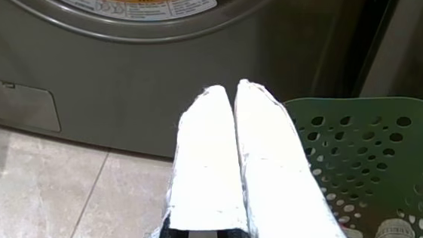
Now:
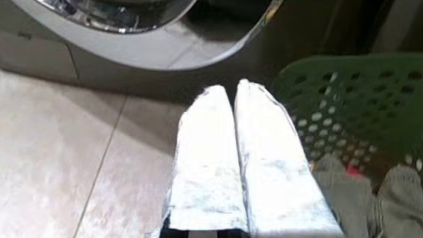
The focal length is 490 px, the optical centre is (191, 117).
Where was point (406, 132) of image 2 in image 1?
[397, 184]
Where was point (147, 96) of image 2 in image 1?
[130, 151]
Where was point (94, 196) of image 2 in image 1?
out of view
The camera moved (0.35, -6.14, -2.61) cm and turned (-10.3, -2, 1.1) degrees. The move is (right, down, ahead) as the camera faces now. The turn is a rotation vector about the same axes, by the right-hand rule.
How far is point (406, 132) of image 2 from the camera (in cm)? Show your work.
In image 1: (397, 184)
Lens distortion: small
Corrected for the turn = (397, 184) rotated by (10.3, 2, -1.1) degrees = (416, 92)
Shift in y = 92 − 132 = -40 px
Pixels from centre = 92 − 117 = -25 px
Depth = (focal length × move down − pixels from centre × move ahead) / shift = (490 × (-6.14) − (-25) × (-2.61)) / (-40) = (-3008.6 − 65.25) / (-40) = -3073.85 / (-40) = 76.8 cm
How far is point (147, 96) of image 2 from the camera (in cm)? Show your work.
In image 1: (130, 151)
Lens distortion: small
Corrected for the turn = (130, 151) rotated by (10.3, 2, -1.1) degrees = (147, 64)
Shift in y = 64 − 96 = -32 px
Pixels from centre = 64 − 117 = -53 px
Depth = (focal length × move down − pixels from centre × move ahead) / shift = (490 × (-6.14) − (-53) × (-2.61)) / (-32) = (-3008.6 − 138.33) / (-32) = -3146.93 / (-32) = 98.3 cm
